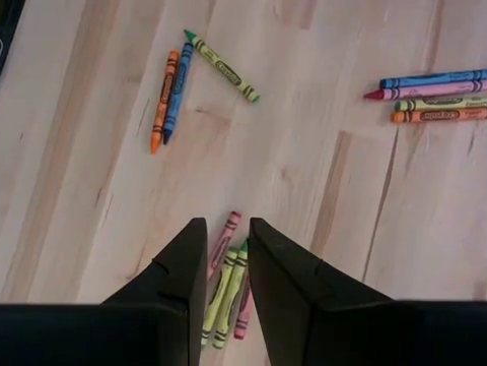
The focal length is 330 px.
To close up the packing gap between the gripper and the pink-red crayon at (478,85), which direction should the pink-red crayon at (478,85) be pushed, as seen from the camera, right or left? -> left
If this photo were flipped vertically, which side would the pink-red crayon at (478,85) be on, left or right? -> right
